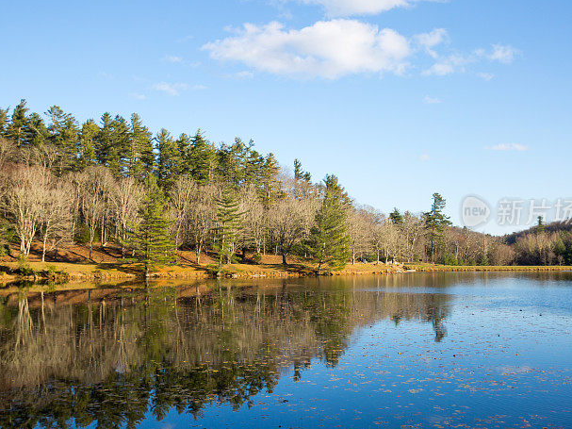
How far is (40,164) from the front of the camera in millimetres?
66610

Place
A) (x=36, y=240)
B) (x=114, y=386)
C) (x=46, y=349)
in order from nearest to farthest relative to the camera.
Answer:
(x=114, y=386), (x=46, y=349), (x=36, y=240)

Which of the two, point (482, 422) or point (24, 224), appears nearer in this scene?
point (482, 422)

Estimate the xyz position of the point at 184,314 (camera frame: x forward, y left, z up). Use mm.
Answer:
(26505, 5910, -5813)

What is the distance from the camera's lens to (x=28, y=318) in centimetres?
2482

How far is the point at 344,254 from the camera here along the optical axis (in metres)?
68.5

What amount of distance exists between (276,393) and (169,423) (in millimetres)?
3265

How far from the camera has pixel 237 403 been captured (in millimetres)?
11977

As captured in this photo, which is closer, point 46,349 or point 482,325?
point 46,349

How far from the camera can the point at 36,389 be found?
42.3 feet

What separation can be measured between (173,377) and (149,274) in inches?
1741

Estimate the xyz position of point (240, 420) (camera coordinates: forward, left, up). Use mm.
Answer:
(10824, 1072, -4884)

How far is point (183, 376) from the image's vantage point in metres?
14.1

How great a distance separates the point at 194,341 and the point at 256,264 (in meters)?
52.9

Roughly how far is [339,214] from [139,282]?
32.1 m

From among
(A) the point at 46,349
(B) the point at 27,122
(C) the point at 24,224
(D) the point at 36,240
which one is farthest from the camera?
(B) the point at 27,122

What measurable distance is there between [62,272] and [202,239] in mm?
21058

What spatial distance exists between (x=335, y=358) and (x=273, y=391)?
4333 mm

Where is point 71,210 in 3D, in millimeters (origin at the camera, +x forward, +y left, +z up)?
(63669, 29899, 515)

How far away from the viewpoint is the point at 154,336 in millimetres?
20219

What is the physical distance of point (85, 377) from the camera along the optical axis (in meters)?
14.0

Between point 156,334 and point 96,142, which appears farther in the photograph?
point 96,142

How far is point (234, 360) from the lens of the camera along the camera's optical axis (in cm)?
1597
